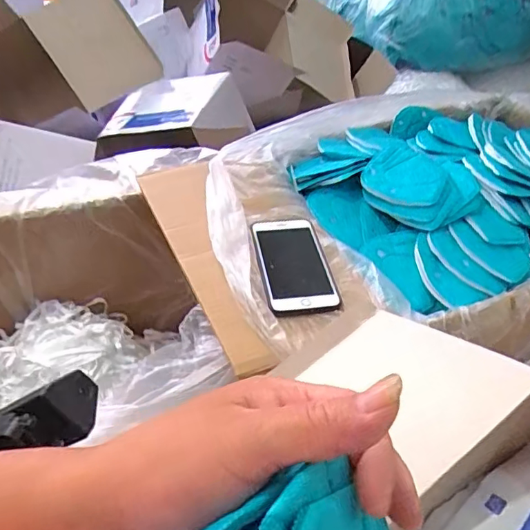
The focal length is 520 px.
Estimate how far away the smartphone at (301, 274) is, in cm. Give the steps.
Opposite edges: (285, 220), (309, 313)
Actual size across the line of sight ≈ 11.4 cm
Size in the image = sqrt((309 - 285)^2 + (313 - 220)^2) = 96 px
Depth = focal length * actual size / size in the image = 520 * 11.4 / 96 = 61.8 cm
